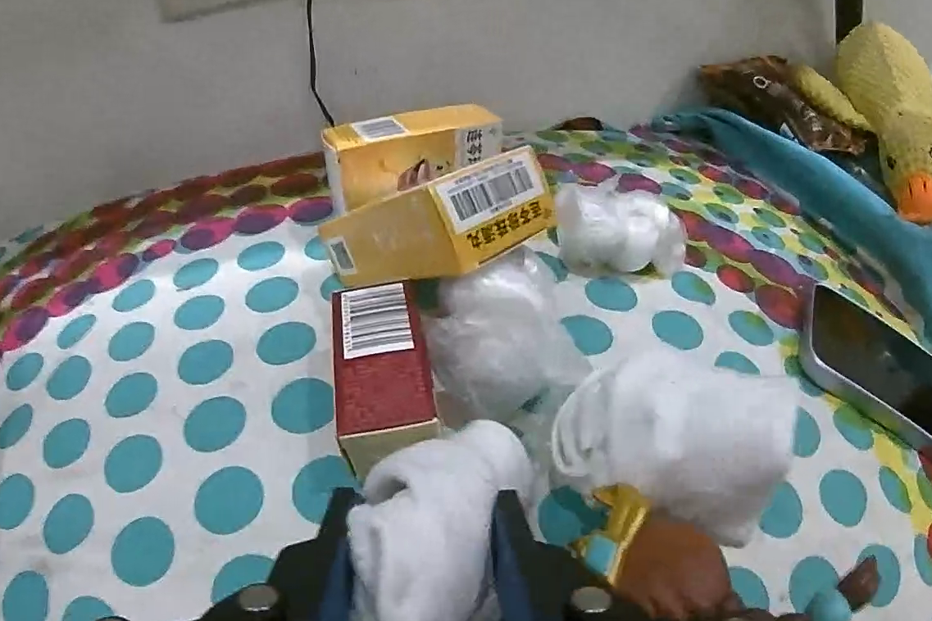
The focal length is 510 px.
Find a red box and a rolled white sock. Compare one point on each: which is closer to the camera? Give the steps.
Red box: pixel (384, 369), depth ≈ 14.6 cm
Rolled white sock: pixel (425, 541), depth ≈ 9.6 cm
Comparison: 9.6 < 14.6
Closer to the camera: rolled white sock
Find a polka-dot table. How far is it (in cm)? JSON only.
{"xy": [146, 426], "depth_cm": 16.9}
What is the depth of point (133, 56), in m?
0.238
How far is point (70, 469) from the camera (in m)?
0.155
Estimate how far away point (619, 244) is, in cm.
20.7
